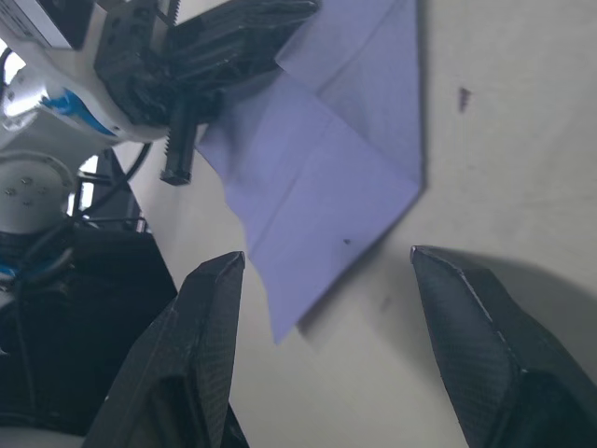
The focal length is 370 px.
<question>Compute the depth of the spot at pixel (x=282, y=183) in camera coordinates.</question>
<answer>168 millimetres</answer>
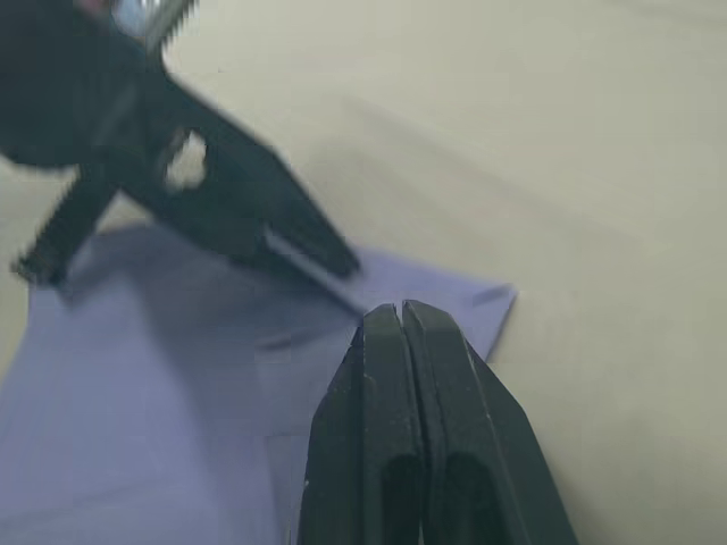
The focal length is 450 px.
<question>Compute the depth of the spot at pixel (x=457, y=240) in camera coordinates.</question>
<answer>139 millimetres</answer>
